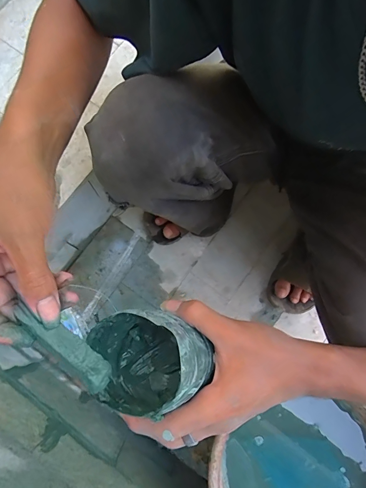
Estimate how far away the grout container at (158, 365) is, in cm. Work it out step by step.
Edge pixels: (89, 345), (213, 345)
Real size: about 9.7 cm
Size in the image = 213 - 89 = 124 px
Focal length: about 330 px
Depth = focal length * real size / size in the image = 330 * 9.7 / 124 = 25.8 cm
